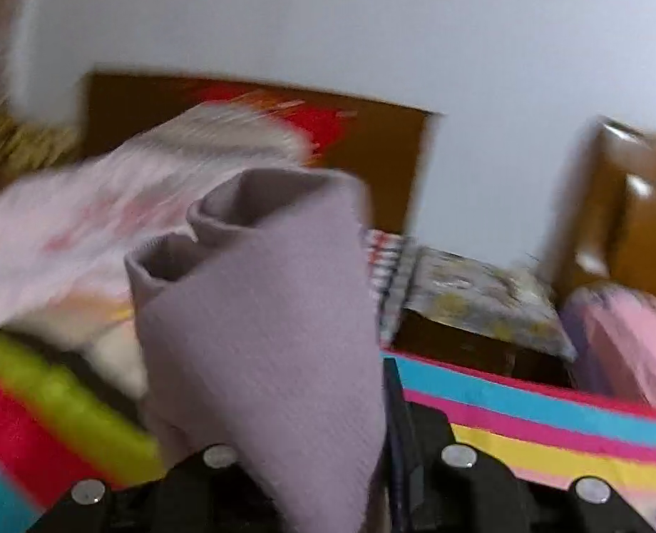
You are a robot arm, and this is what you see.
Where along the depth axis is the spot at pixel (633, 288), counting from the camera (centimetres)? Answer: 131.7 centimetres
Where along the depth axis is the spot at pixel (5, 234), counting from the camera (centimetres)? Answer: 84.5 centimetres
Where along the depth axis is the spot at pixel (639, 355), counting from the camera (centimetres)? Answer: 91.6 centimetres
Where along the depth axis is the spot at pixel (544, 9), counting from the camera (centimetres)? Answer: 125.6 centimetres
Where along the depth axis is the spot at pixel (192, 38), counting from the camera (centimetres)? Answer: 151.7 centimetres
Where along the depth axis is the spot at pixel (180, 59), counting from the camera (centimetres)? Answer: 155.1 centimetres
